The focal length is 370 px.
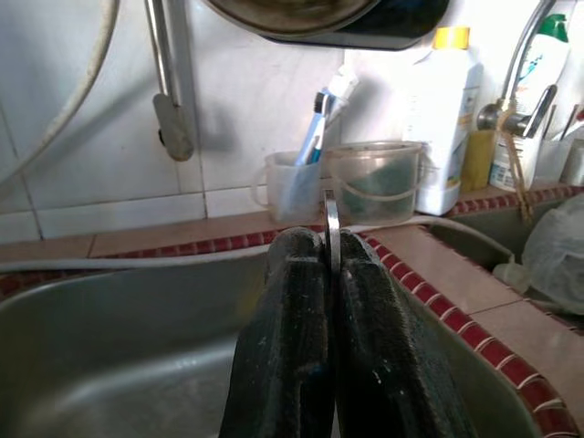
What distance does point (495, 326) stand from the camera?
0.965 feet

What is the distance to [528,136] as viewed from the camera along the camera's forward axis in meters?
0.512

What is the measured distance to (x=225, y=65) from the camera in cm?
41.9

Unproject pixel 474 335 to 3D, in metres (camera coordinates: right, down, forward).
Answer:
(0.143, 0.092, 0.286)

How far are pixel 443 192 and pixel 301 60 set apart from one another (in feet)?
0.810

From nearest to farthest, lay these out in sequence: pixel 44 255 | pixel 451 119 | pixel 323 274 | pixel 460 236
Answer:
pixel 323 274 → pixel 44 255 → pixel 451 119 → pixel 460 236

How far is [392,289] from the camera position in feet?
0.230

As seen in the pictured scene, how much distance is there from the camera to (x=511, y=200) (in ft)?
1.833

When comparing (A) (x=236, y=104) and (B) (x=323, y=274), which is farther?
(A) (x=236, y=104)

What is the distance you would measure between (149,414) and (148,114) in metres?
0.332

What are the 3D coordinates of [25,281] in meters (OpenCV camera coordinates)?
(-0.262, 0.062, 0.354)

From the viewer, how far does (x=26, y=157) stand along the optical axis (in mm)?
369

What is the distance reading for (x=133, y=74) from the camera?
15.29 inches

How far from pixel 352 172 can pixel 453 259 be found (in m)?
0.144

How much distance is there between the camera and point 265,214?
0.486 m

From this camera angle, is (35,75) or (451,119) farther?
(451,119)

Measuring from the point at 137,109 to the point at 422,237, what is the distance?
14.11 inches

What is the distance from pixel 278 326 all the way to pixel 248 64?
0.420 meters

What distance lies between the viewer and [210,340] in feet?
1.476

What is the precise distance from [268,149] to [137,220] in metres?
0.187

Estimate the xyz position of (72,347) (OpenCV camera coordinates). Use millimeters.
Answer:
(-232, 135, 380)

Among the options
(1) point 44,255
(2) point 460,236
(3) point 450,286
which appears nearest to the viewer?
(3) point 450,286

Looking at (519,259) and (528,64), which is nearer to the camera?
(528,64)
